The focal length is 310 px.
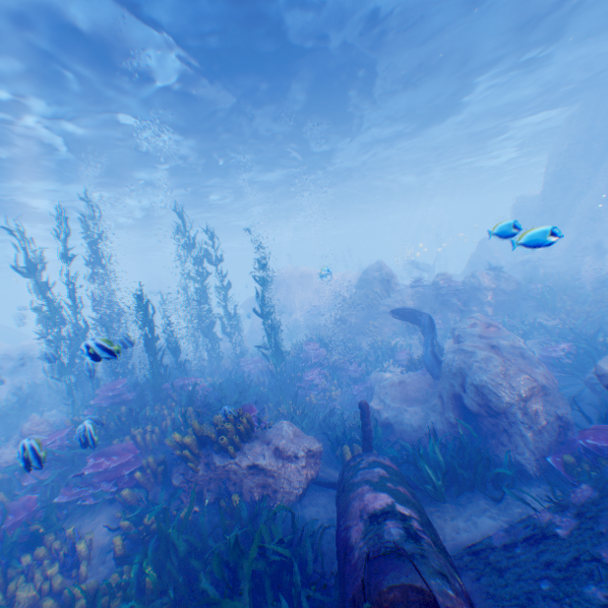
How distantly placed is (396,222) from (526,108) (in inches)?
1656

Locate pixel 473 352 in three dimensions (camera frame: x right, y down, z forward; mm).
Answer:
(4269, 1232, 7947)

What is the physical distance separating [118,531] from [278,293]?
71.2ft

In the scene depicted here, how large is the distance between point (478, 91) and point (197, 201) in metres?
21.9

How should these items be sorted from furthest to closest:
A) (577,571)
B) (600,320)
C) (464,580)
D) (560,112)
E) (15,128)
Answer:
(560,112)
(15,128)
(600,320)
(464,580)
(577,571)

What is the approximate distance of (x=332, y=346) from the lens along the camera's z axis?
49.2ft

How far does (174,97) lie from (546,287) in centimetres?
1855

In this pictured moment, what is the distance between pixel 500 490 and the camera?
5.95 meters

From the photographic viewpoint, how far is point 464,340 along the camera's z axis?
369 inches

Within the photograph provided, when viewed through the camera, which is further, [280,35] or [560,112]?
[560,112]

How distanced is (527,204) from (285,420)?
30.5m

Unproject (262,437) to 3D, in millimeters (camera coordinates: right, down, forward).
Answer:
(-945, 3002, 7042)

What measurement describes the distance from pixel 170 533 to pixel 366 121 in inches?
801

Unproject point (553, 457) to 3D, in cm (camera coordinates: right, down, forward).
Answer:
(485, 300, 613)

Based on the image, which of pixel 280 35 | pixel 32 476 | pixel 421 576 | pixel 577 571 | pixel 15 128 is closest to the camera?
pixel 421 576

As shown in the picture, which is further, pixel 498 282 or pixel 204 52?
pixel 498 282

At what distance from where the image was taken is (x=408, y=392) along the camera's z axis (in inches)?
387

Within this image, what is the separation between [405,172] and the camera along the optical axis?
99.7ft

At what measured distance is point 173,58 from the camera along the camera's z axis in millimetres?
11048

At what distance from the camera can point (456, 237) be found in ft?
195

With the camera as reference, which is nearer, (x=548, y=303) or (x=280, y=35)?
(x=280, y=35)

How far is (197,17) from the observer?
31.5 ft

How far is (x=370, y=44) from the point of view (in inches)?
476
